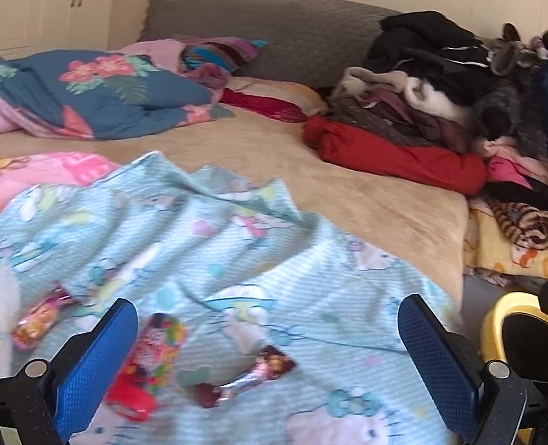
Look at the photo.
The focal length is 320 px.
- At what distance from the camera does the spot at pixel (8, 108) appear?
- I'd estimate 23.9 inches.
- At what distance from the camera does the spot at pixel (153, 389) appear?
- I'd estimate 7.6 inches.
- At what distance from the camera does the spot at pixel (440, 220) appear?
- I'd estimate 23.5 inches.
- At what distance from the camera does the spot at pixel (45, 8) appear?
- I'd estimate 63.5 inches.
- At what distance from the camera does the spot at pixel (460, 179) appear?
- I'd estimate 30.2 inches.
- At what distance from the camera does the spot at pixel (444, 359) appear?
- I'd estimate 3.0 inches.
